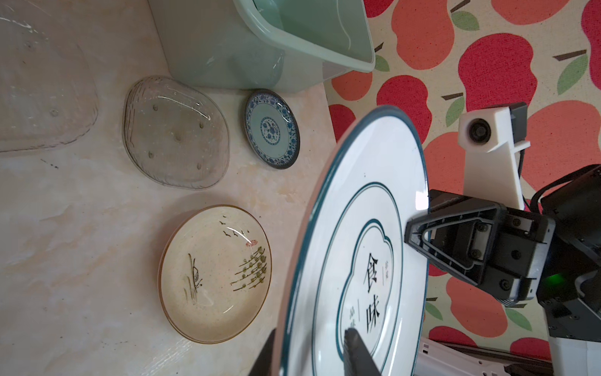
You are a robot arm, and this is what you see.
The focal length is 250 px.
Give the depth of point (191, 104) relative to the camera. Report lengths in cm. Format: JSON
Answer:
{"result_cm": 40.6}
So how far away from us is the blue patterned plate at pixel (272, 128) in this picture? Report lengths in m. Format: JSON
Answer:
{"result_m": 0.533}
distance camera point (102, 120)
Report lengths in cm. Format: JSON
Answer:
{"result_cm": 31.6}
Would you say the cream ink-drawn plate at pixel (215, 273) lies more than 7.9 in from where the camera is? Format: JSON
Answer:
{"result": true}
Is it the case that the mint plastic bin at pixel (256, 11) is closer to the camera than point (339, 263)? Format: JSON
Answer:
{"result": false}
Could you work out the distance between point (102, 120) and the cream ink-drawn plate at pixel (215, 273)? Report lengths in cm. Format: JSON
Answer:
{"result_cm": 23.3}
